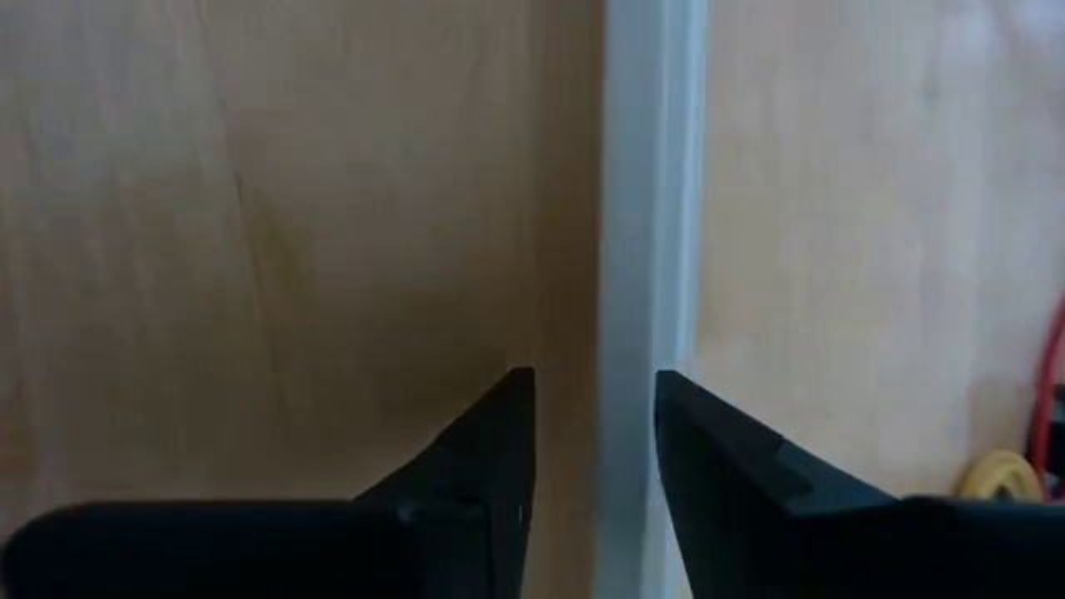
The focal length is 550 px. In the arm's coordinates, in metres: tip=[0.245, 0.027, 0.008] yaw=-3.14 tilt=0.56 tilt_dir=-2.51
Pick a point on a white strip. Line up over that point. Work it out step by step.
White strip: pixel (649, 200)
Going straight down, the gripper lands at: (556, 382)
Offset right in the image: about 0.023 m
Offset up in the image: about 0.041 m
Image right, in the arm's axes = (cos(yaw), sin(yaw)) = (cos(-3.14), sin(-3.14)) = (-1.000, -0.002)
Image up, in the arm's axes = (-sin(yaw), cos(yaw)) = (0.002, -1.000)
Move = offset right * image right + offset up * image up = 0.023 * (-1.000, -0.002) + 0.041 * (0.002, -1.000) = (-0.023, -0.041) m
Target = tip + move = (0.245, 0.027) + (-0.023, -0.041) = (0.222, -0.014) m
Length of the move = sqrt((-0.023)^2 + (-0.041)^2) = 0.047 m
Lined up to begin with (within 0.02 m)? 0.047 >= 0.02, so no
